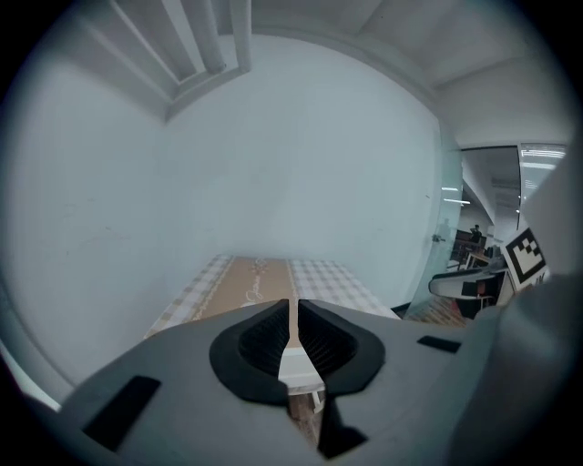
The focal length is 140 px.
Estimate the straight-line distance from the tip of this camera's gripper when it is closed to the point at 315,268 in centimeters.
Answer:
66.5

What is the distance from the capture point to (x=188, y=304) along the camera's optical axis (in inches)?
13.62

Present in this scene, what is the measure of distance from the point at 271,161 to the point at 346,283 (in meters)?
0.790

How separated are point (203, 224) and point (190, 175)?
0.312m

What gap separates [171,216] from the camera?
0.698m

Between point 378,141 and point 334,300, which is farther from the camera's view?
point 378,141

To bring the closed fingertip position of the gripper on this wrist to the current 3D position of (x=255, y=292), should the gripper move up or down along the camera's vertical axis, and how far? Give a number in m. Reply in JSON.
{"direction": "down", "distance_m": 0.173}

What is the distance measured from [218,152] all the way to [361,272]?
133.5cm

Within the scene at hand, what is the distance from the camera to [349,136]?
803 mm

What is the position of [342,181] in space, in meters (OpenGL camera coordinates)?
(0.333, 0.347, -0.867)

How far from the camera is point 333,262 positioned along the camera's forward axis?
0.868m

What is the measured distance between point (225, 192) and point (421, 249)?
1916mm

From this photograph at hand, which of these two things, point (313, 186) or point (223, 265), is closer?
point (223, 265)

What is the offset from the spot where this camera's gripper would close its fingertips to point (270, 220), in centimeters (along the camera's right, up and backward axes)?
(-15.1, 12.7, -71.9)

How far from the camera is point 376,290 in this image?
1.132 meters

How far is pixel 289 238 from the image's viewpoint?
0.872 m

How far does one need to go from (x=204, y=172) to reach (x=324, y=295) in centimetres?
91.2

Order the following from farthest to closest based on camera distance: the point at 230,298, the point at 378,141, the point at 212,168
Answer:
the point at 378,141, the point at 212,168, the point at 230,298

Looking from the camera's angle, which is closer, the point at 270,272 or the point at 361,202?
the point at 270,272

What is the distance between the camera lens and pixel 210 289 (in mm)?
443

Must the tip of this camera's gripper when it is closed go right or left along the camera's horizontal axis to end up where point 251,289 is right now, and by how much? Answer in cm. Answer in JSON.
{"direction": "left", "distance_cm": 16.8}

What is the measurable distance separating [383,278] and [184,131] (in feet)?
6.307

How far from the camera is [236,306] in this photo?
39.6cm

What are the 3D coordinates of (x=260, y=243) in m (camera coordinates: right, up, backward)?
(-0.203, -0.067, -0.842)

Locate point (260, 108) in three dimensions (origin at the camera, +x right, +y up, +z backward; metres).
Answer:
(-0.201, 0.767, -0.666)

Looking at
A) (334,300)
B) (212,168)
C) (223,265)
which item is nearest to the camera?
(334,300)

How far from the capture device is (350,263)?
1002 millimetres
